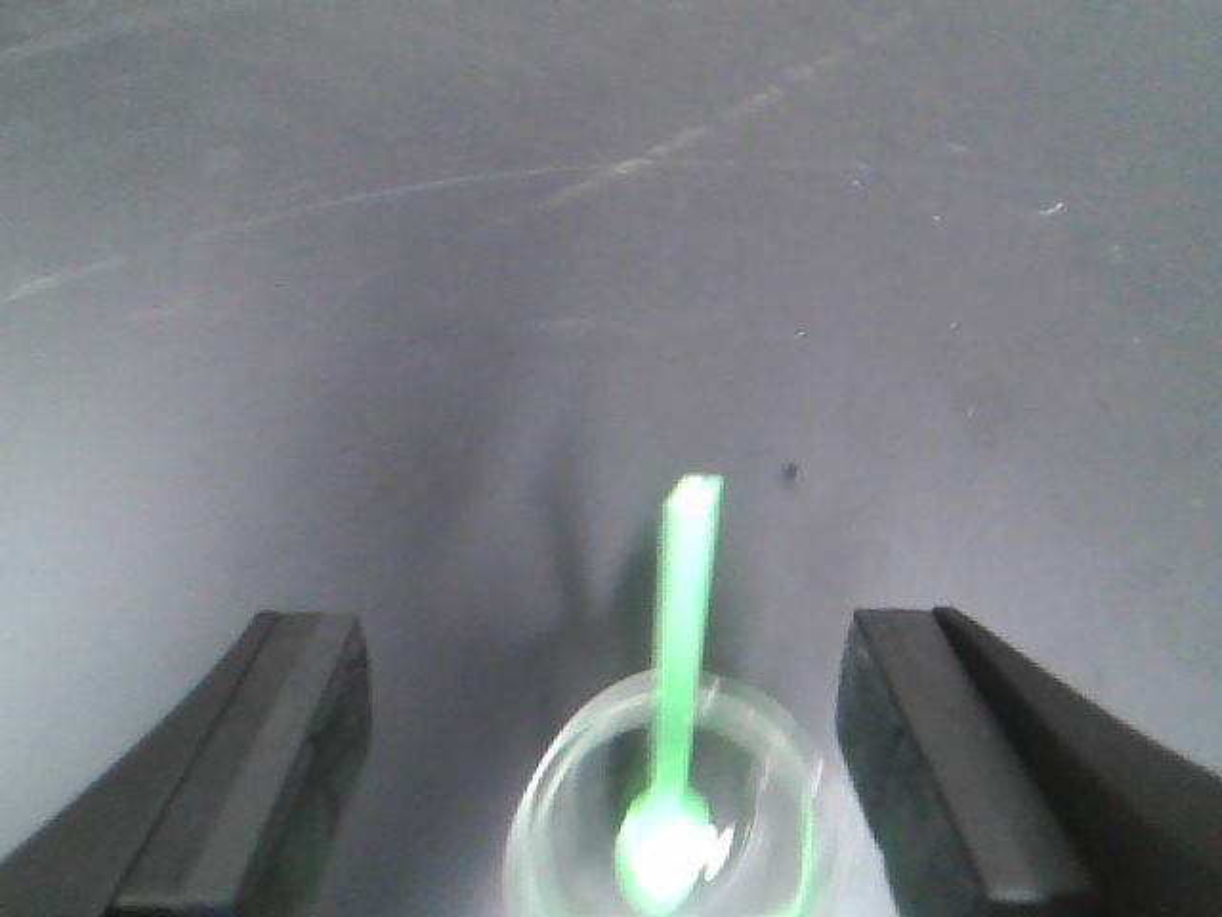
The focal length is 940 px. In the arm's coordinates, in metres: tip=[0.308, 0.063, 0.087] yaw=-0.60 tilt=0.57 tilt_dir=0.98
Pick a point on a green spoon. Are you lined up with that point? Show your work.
Green spoon: at (663, 831)
Spot straight below the gripper: (602, 645)
Gap right in the image ≈ 0.013 m
Gap up in the image ≈ -0.036 m
Image right, in the arm's axes = (cos(yaw), sin(yaw)) = (cos(-0.60), sin(-0.60)) = (0.825, -0.565)
Image up, in the arm's axes = (-sin(yaw), cos(yaw)) = (0.565, 0.825)
Move = gap right × image right + gap up × image up = 0.013 × (0.825, -0.565) + (-0.036) × (0.565, 0.825) = (-0.010, -0.037) m
Goal = tip + move = (0.308, 0.063) + (-0.010, -0.037) = (0.298, 0.026) m
Length of the move = √((-0.010)² + (-0.037)²) = 0.038 m
Lined up (within 0.02 m)? 0.038 ≥ 0.02, so no
